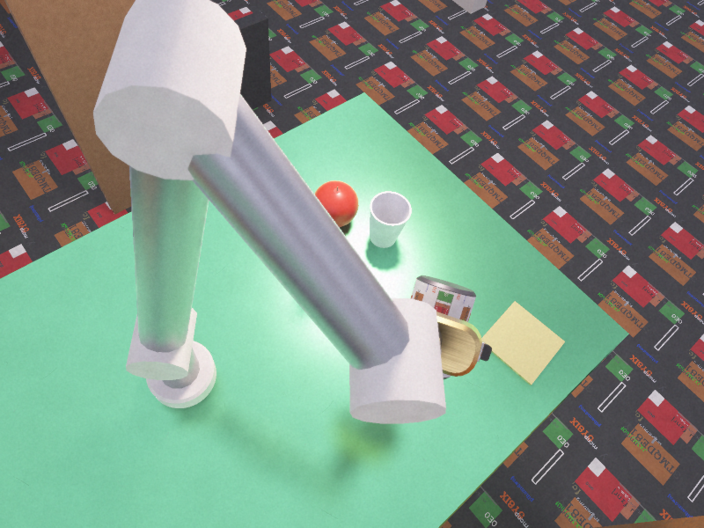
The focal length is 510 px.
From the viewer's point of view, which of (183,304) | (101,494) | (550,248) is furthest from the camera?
(550,248)

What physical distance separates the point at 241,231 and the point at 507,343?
64.1 centimetres

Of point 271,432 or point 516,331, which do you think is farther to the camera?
point 516,331

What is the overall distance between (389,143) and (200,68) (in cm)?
81.6

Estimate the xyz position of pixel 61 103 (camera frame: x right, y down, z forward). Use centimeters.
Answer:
(-86.1, -47.5, 152.1)

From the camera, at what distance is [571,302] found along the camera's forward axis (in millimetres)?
913

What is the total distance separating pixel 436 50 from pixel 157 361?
253.5 cm

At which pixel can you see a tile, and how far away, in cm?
(523, 342), 85.8 cm

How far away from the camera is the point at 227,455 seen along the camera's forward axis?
2.390 ft

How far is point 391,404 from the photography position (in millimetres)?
368

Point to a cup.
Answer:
[387,213]

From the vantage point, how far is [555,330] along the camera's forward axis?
0.882 metres

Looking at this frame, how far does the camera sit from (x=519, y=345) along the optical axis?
85.5 cm

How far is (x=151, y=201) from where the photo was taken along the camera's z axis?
0.356 m

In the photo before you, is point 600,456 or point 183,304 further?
point 600,456

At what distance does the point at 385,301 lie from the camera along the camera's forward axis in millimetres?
370

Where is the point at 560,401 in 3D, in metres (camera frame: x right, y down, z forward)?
(0.332, 0.219, 0.819)

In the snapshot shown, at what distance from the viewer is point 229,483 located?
71.1 cm

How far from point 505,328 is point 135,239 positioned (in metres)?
0.640
